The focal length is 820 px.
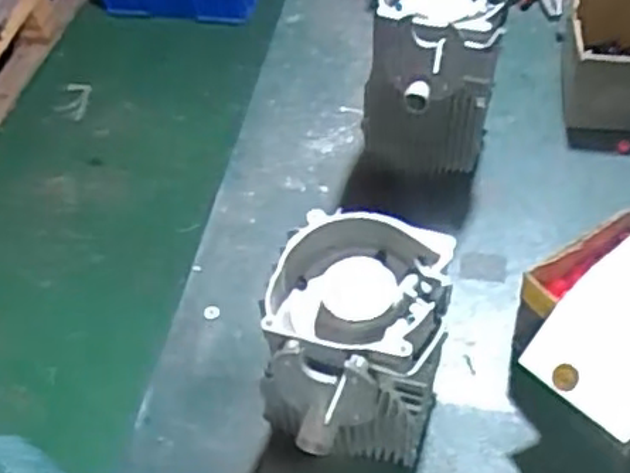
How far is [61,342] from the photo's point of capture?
69.99 inches

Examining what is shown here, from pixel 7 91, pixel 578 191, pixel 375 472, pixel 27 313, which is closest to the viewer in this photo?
pixel 375 472

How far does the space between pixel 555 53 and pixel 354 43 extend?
0.814ft

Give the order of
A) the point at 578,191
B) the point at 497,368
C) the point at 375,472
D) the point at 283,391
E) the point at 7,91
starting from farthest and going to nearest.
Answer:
the point at 7,91 > the point at 578,191 > the point at 497,368 > the point at 375,472 > the point at 283,391

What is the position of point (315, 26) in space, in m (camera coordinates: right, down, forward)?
(0.002, -0.274, 1.083)

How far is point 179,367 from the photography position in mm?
752

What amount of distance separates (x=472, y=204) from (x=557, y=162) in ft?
0.39

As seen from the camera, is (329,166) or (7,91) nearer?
(329,166)

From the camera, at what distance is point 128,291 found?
1796mm

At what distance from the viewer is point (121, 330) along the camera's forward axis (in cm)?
178.5

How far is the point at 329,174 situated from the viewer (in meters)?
0.92

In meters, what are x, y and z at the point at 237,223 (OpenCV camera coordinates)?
(-0.080, -0.014, 0.872)

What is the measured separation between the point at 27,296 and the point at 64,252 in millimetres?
121

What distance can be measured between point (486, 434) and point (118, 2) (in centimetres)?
194.5

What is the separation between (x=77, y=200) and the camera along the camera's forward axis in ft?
6.19

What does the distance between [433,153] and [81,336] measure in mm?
1143

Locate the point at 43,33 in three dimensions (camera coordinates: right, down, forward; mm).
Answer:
(-696, -523, 2195)

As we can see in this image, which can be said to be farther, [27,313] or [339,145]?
[27,313]

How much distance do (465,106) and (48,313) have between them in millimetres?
1256

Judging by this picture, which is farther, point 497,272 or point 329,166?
point 329,166

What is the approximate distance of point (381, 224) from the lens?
23.09 inches

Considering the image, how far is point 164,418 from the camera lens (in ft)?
2.40

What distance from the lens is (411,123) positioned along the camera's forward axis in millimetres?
832
